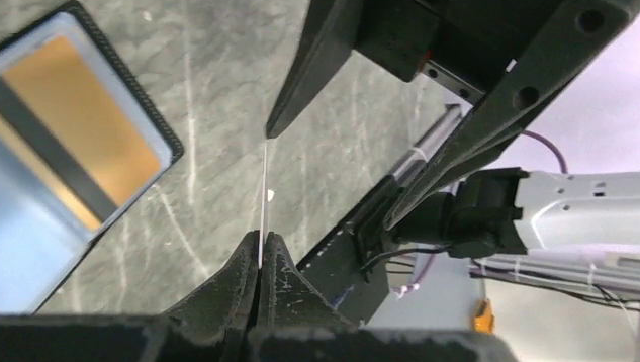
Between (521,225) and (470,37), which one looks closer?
(470,37)

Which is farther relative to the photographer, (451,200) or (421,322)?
(421,322)

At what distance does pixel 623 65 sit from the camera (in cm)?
60.4

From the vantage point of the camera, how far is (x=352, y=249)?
1.531 ft

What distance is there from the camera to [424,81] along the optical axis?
622mm

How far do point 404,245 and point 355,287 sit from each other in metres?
0.112

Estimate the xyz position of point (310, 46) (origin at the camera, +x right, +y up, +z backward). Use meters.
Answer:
(-0.005, 0.063, -0.206)

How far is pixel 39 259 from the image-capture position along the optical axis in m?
0.200

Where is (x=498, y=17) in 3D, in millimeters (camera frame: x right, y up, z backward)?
(74, 68, -190)

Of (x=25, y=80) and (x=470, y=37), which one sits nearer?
(x=25, y=80)

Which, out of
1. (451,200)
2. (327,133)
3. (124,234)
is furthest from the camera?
(451,200)

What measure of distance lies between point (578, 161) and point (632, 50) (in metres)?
0.168

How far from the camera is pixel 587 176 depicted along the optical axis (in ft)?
1.387

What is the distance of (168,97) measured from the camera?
272 mm

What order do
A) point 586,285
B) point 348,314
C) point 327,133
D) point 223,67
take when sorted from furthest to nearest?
point 586,285 → point 348,314 → point 327,133 → point 223,67

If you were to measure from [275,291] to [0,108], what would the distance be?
6.76 inches

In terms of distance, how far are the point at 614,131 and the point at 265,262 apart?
68.9 cm

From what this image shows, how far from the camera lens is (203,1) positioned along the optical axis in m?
0.295

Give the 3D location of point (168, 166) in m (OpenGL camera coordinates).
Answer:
(-0.091, 0.009, -0.255)

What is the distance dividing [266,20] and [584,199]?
0.319m

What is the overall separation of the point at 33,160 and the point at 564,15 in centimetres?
22.9

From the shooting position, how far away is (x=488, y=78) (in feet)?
0.757

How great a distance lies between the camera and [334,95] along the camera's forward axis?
43.3cm
